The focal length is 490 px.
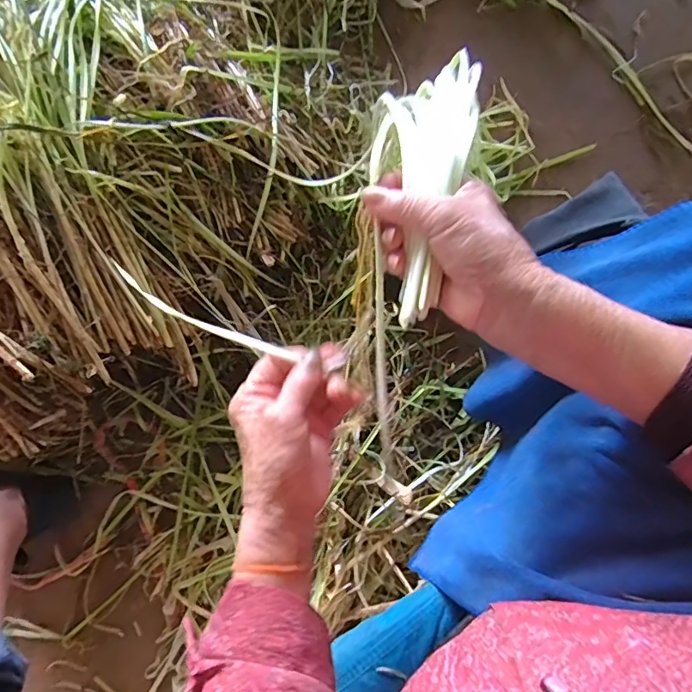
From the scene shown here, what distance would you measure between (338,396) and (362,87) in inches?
21.32

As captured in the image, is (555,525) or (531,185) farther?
(531,185)

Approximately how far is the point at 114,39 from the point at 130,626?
659 mm

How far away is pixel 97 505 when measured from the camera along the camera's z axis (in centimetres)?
60.1

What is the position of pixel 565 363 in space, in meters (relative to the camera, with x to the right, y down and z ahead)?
(0.117, 0.009, 0.267)

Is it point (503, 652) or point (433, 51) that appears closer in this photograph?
point (503, 652)

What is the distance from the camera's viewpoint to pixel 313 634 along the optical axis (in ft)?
0.944

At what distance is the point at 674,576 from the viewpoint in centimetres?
27.8

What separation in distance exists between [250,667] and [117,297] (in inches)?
13.75

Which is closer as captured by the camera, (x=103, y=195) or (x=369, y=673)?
(x=369, y=673)

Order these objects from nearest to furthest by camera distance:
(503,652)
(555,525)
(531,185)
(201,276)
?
(503,652) < (555,525) < (201,276) < (531,185)

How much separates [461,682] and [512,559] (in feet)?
0.374

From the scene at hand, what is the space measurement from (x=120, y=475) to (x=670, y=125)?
0.852 metres

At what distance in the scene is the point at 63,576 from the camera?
1.917 feet

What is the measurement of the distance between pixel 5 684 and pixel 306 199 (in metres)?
0.551

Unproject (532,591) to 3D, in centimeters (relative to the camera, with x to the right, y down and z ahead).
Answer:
(11.4, 15.0, 30.7)

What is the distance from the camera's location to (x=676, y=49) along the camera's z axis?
2.417 feet

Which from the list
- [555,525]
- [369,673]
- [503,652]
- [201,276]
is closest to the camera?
[503,652]

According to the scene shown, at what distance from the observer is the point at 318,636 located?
290 mm

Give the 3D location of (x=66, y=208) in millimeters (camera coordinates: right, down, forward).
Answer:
(-261, -129, 454)

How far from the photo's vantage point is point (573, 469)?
0.328 meters

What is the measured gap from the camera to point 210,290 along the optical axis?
0.554 meters

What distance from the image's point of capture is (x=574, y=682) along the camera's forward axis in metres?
0.218
